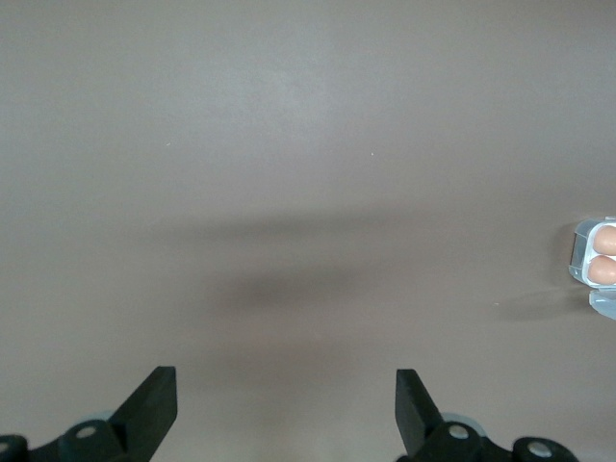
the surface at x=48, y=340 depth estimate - 55 centimetres
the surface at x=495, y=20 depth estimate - 49 centimetres
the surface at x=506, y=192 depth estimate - 54 centimetres
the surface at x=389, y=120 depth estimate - 51 centimetres
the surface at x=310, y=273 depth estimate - 55 centimetres
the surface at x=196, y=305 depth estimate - 55 centimetres
